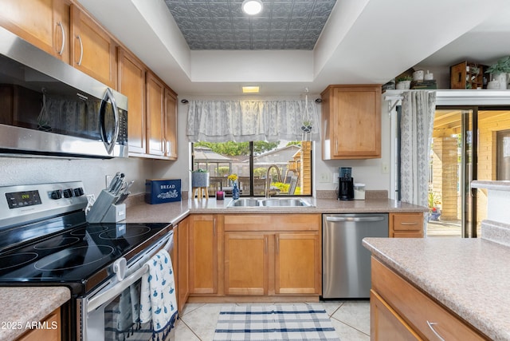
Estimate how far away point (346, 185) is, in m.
2.79
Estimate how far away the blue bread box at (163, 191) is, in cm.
261.9
